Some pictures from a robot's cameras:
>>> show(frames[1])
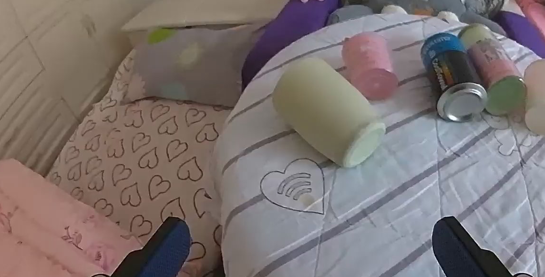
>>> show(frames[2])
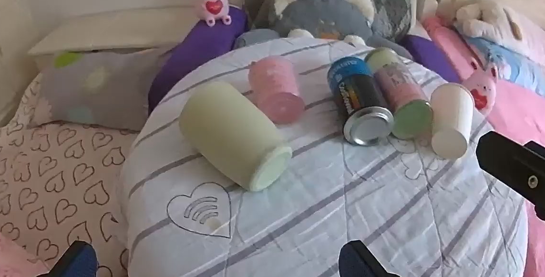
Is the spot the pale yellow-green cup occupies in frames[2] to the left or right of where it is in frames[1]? Left
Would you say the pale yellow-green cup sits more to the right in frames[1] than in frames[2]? Yes
